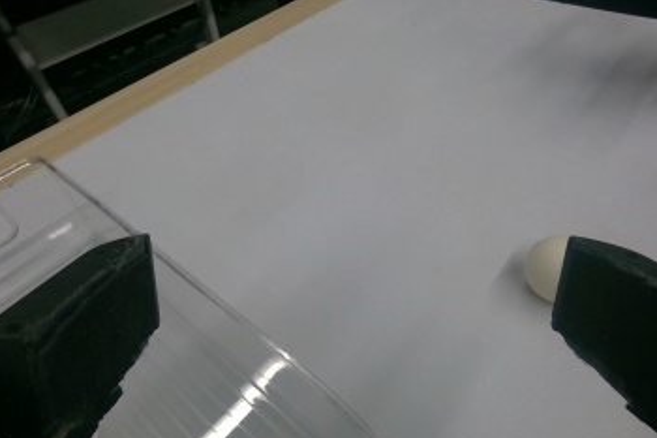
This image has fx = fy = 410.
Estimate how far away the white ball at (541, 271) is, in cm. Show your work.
True size ≈ 3.4 cm
Endpoints: (536, 293), (549, 238)
Size in the image = sqrt((549 - 536)^2 + (293 - 238)^2) = 57 px
Depth = focal length * true size / size in the image = 410 * 3.4 / 57 = 24.5 cm
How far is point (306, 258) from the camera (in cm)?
28.5
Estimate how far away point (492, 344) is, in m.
0.235
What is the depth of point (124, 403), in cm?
22.6
